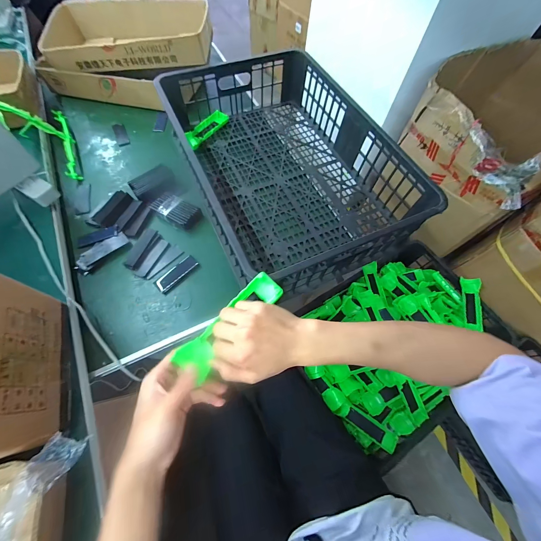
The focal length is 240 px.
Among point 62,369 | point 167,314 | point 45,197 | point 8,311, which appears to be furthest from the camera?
point 45,197

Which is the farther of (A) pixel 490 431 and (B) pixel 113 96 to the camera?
(B) pixel 113 96

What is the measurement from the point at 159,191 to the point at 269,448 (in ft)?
2.069

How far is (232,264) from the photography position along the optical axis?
0.506 meters

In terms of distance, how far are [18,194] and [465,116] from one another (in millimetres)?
1258

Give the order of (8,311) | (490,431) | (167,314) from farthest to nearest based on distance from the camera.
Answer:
(167,314) → (8,311) → (490,431)

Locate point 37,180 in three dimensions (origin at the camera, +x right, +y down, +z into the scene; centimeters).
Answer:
(-51.1, -19.8, 53.6)

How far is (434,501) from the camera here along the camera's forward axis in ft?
2.991

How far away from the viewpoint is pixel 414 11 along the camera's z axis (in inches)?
31.81

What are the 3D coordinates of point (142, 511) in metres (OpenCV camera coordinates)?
(-0.133, 0.250, 0.254)

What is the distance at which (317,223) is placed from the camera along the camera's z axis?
0.573 m

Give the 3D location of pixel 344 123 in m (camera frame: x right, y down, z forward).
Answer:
(0.185, -0.368, 0.610)

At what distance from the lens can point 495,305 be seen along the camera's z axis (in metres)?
1.103

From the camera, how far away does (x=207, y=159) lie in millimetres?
652

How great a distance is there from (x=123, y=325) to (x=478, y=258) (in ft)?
4.464

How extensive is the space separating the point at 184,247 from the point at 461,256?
1.276m

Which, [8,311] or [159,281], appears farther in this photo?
[159,281]

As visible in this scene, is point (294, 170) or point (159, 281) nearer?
point (159, 281)

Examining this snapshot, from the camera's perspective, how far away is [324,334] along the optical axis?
0.973ft

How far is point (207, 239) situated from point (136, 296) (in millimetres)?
183

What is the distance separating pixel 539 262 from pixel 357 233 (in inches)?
31.38

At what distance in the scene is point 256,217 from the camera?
57.2cm

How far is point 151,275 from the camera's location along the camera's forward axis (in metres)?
0.502
